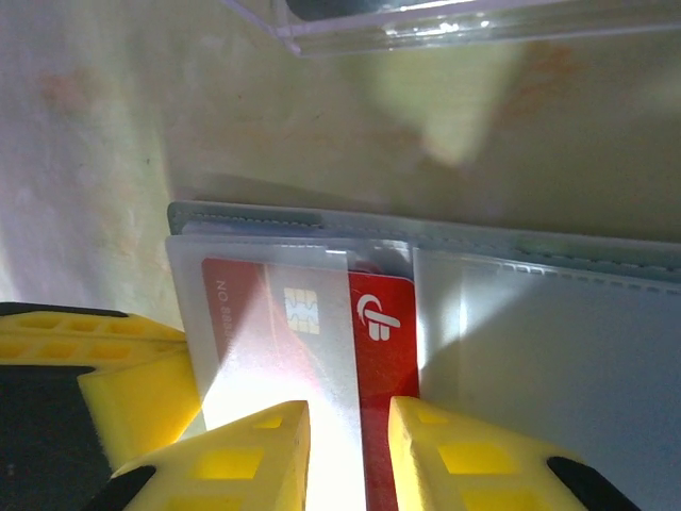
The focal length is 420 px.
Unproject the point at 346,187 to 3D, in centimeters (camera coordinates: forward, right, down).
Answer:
(9.0, 0.1, -1.5)

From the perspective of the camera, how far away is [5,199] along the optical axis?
234 millimetres

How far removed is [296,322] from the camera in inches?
3.70

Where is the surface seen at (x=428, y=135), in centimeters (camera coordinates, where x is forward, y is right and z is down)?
(7.5, 1.5, -2.2)

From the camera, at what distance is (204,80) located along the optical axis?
106 millimetres

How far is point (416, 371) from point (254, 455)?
35 millimetres

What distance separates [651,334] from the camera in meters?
0.06

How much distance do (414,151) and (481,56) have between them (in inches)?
0.76

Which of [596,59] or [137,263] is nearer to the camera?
[596,59]

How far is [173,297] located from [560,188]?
0.13 metres

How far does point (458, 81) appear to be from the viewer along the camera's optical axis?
0.228ft

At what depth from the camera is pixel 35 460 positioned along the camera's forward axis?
0.312 ft

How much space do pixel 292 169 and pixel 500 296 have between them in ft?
0.18

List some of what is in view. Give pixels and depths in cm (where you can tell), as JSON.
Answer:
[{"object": "clear plastic sheet", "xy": [447, 23]}, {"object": "red card", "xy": [383, 346], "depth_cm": 8.6}]

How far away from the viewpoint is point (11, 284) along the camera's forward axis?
0.29 m

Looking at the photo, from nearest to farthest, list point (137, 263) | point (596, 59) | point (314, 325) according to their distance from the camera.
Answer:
point (596, 59), point (314, 325), point (137, 263)

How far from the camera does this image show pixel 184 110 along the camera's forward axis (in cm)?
11.4

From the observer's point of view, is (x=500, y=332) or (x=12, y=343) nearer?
(x=500, y=332)
